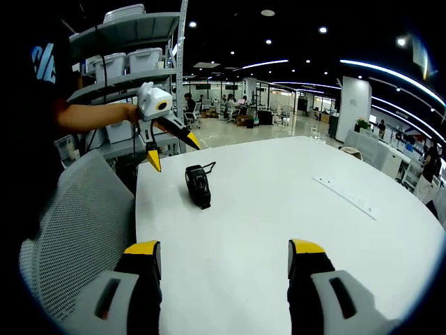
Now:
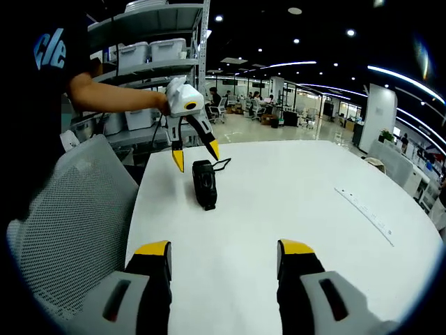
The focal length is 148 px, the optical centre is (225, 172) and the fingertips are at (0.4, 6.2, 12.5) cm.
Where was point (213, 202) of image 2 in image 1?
[208, 201]
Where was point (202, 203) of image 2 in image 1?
[198, 203]
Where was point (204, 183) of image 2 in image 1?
[199, 185]
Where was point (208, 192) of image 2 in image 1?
[202, 193]
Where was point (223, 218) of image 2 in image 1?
[218, 214]
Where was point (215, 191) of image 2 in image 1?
[208, 191]
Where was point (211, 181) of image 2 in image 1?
[204, 182]
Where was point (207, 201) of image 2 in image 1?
[202, 201]
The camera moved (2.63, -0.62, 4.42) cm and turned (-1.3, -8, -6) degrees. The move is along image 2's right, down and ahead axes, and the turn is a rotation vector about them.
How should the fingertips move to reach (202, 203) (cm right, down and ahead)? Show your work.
Match in image 1: (198, 203)
Lens distortion: small
With the camera's turn undone = (198, 203) rotated by (1.3, 8, 6) degrees = (216, 197)
Shift in x = 216 - 202 = 14 px
Pixels from centre = 216 - 225 = -9 px
Depth = (focal length × move right - pixels from centre × move ahead) / shift = (148 × 2.63 - (-9) × 4.42) / 14 = (389.24 - (-39.78)) / 14 = 429.02 / 14 = 30.6 cm
Right of the camera ≈ -5.0 cm
Down from the camera ≈ 6.5 cm
Offset = (right, down, depth) - fingertips = (-5.0, 6.5, 30.6) - (0.4, 6.2, 12.5) = (-5.4, 0.3, 18.1) cm
Between the fingers? no
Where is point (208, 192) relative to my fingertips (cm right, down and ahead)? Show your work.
Match in image 1: (202, 193)
Lens distortion: small
With the camera's turn undone = (202, 193) rotated by (1.3, 8, 6) degrees = (221, 188)
Shift in x = 221 - 208 = 13 px
Pixels from centre = 221 - 225 = -4 px
Depth = (focal length × move right - pixels from centre × move ahead) / shift = (148 × 2.63 - (-4) × 4.42) / 13 = (389.24 - (-17.68)) / 13 = 406.92 / 13 = 31.3 cm
Right of the camera ≈ -3.8 cm
Down from the camera ≈ 4.4 cm
Offset = (right, down, depth) - fingertips = (-3.8, 4.4, 31.3) - (0.4, 6.2, 12.5) = (-4.2, -1.8, 18.8) cm
Between the fingers? no
